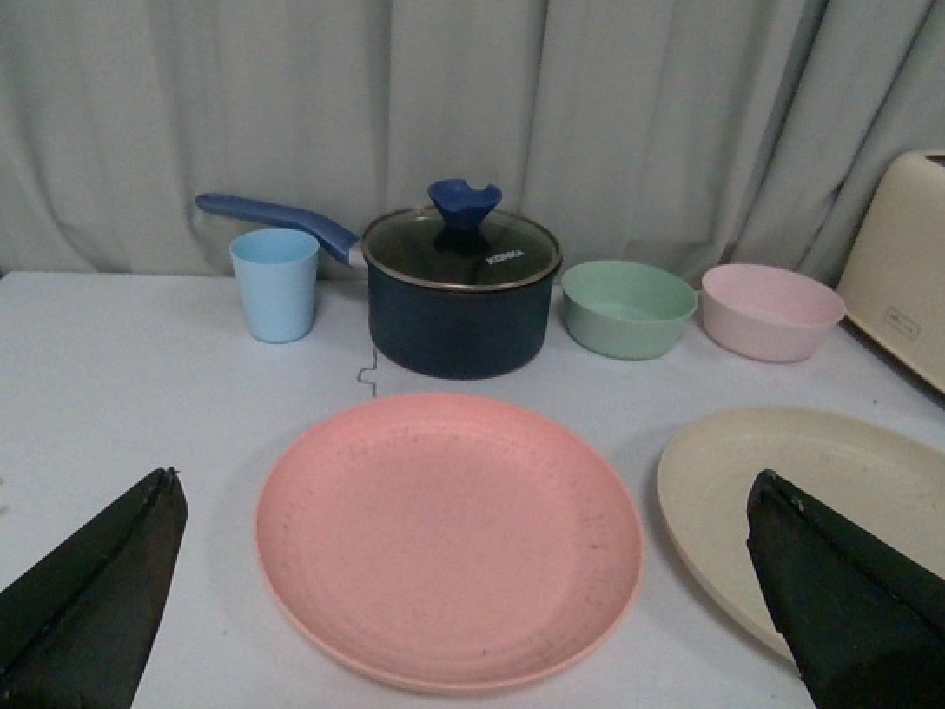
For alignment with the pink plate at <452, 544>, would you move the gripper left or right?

right

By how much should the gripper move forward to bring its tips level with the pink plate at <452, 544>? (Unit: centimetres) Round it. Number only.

22

